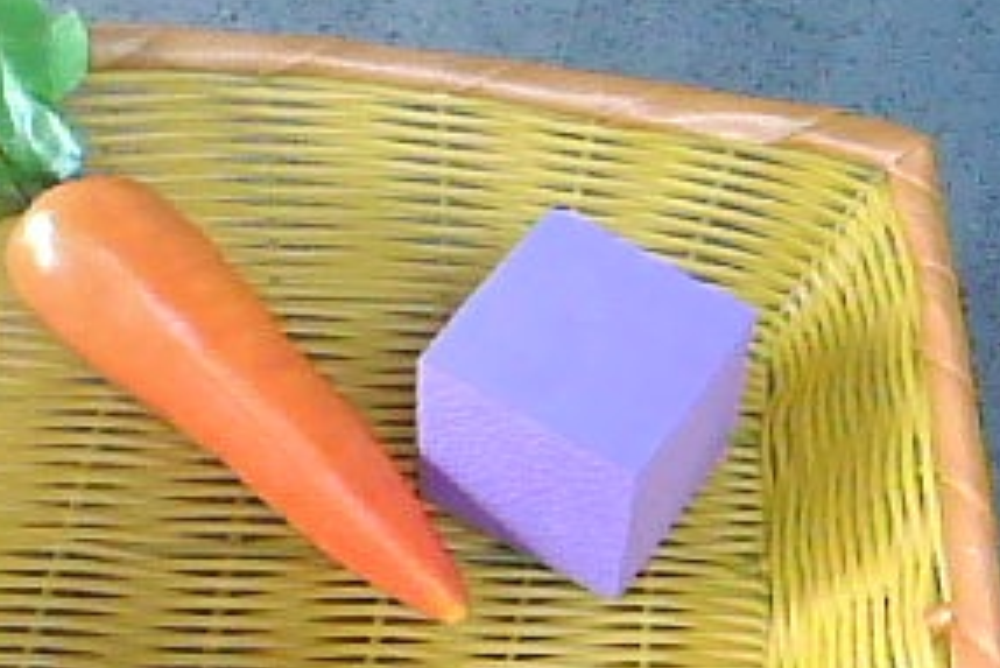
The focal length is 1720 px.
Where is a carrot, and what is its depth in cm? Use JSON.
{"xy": [117, 271], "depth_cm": 40.3}
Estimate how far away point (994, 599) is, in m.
0.388
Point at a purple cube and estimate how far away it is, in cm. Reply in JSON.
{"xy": [582, 379], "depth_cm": 39.8}
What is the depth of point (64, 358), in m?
0.444
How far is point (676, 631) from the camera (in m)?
0.438
